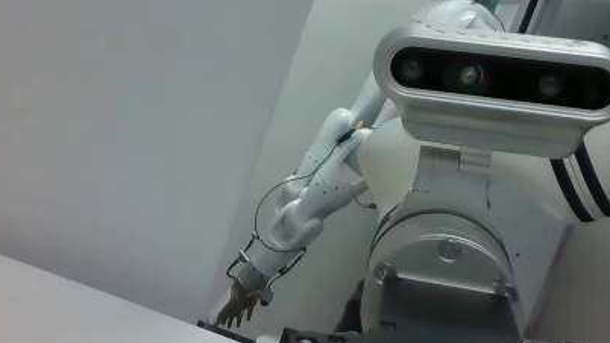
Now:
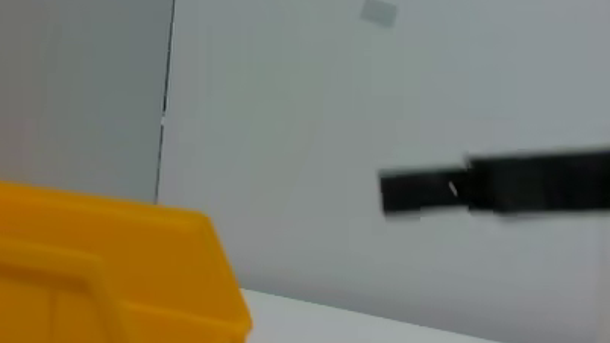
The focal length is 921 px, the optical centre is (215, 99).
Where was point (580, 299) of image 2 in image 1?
[202, 264]
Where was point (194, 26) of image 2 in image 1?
out of view
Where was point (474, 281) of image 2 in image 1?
[107, 231]
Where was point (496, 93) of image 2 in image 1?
[173, 49]
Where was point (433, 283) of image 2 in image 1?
[66, 226]
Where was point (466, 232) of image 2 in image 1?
[111, 182]
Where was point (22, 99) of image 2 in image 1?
out of view
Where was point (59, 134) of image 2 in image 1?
out of view
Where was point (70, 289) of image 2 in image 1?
out of view
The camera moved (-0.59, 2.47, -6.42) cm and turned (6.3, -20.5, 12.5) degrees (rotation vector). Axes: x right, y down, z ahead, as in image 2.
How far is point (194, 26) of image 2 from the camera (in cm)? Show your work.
Same point in image 1: out of view, so can't triangulate
Estimated depth: about 88.0 cm
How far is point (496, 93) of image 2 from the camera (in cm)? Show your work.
Same point in image 1: (173, 49)
Lens distortion: small
With the camera's turn undone = (173, 49) rotated by (-6.3, 20.5, -12.5) degrees = (511, 124)
Disparity in y = 124 - 93 = 31 px
Pixels from centre = 124 - 99 = 25 px
Depth = (focal length * move down - pixels from centre * move ahead) / disparity = (921 * 2.47 - 25 * (-6.42)) / 31 = (2274.87 - (-160.5)) / 31 = 2435.37 / 31 = 78.6 cm
